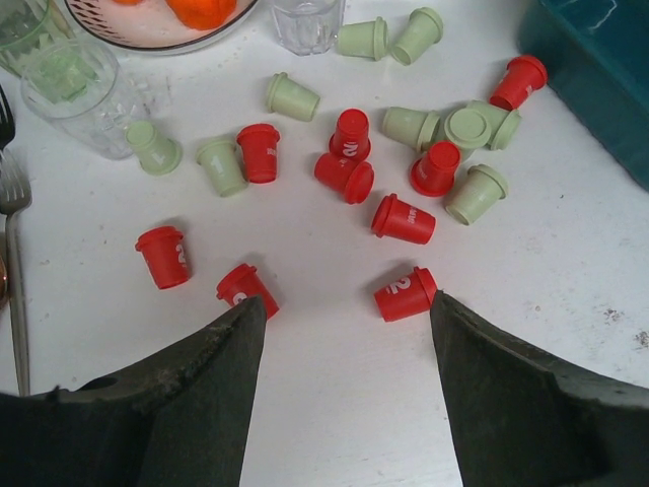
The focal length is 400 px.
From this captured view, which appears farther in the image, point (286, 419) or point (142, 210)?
point (142, 210)

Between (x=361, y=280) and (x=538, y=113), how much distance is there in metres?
0.224

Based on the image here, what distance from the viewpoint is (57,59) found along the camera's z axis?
1.031 ft

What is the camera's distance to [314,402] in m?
0.293

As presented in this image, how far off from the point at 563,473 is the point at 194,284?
0.299 m

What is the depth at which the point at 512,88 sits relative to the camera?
0.338 metres

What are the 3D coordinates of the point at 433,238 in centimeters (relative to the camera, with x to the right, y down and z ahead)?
(8.9, -0.5, 32.6)

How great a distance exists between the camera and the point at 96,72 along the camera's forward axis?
0.328 m

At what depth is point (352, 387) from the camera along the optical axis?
29.5cm

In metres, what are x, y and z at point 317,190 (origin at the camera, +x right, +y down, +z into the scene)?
(-0.007, -0.047, 0.343)

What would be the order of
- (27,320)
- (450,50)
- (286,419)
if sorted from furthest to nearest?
(450,50) > (27,320) > (286,419)

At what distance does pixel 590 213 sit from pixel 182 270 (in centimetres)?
33.6

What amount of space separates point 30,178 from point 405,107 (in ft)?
1.135

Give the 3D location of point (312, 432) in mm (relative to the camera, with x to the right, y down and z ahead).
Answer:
(-9, 136, 288)

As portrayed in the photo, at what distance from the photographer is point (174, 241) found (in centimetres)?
31.0

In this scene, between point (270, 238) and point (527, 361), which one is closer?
point (527, 361)

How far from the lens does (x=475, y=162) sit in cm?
34.5

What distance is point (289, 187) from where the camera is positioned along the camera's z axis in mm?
345

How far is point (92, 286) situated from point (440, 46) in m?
0.384

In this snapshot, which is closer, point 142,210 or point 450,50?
point 142,210

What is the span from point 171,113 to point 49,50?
3.94 inches

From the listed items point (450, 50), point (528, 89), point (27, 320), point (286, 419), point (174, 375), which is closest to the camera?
point (174, 375)

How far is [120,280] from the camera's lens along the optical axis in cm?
32.6
